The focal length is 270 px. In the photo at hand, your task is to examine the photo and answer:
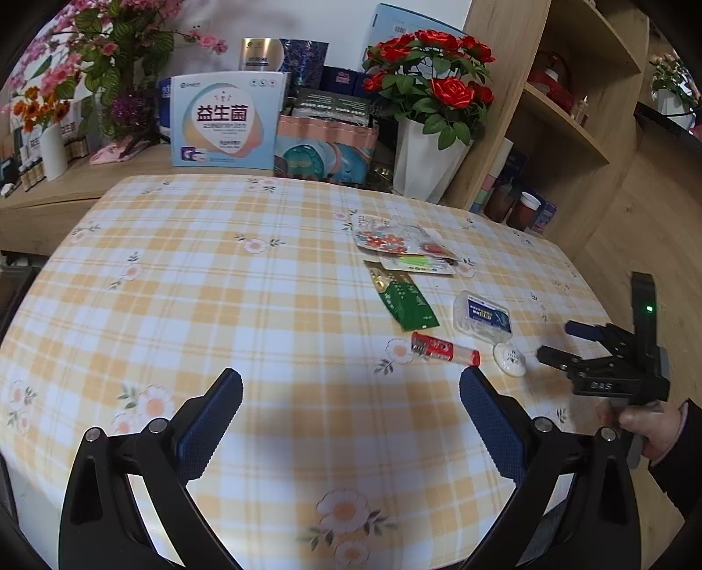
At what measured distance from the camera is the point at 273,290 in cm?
28.8

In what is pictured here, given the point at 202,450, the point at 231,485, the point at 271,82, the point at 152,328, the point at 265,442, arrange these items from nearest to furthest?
the point at 202,450 < the point at 231,485 < the point at 265,442 < the point at 152,328 < the point at 271,82

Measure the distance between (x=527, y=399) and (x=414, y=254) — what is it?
0.818ft

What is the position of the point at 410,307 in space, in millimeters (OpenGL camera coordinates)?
(69, -18, -304)

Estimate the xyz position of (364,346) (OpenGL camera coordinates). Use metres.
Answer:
(0.016, -0.055, -0.266)

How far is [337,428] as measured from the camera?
20.3 centimetres

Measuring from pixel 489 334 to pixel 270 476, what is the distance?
0.931ft

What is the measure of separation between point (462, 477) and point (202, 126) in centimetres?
74.5

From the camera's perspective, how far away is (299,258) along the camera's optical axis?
0.334 meters

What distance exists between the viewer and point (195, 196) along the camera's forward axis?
1.265 ft

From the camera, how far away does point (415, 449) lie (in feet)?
0.658

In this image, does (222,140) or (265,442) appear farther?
(222,140)

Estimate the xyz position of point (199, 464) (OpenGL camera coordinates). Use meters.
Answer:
(-0.048, -0.055, -0.064)

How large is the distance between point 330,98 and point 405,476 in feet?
2.369

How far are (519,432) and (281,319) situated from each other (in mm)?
237

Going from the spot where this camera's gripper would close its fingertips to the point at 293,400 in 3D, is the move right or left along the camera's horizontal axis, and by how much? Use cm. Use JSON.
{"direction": "left", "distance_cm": 4.7}

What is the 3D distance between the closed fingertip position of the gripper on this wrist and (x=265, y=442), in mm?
117

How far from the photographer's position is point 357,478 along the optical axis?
17.5 centimetres

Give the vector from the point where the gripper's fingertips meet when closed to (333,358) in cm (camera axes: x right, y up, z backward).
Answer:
(-1.5, -2.9, -11.8)

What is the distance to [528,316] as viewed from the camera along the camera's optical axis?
14.41 inches

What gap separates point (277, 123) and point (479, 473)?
61.3 centimetres

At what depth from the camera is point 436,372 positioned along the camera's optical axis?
10.30 inches

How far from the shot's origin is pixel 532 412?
0.801 feet

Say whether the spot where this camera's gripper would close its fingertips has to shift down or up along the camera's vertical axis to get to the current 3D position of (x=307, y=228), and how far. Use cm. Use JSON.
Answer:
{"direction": "up", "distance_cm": 12.6}

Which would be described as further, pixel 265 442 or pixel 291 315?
pixel 291 315

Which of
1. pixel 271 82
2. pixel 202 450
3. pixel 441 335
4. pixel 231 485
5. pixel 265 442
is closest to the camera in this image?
pixel 202 450
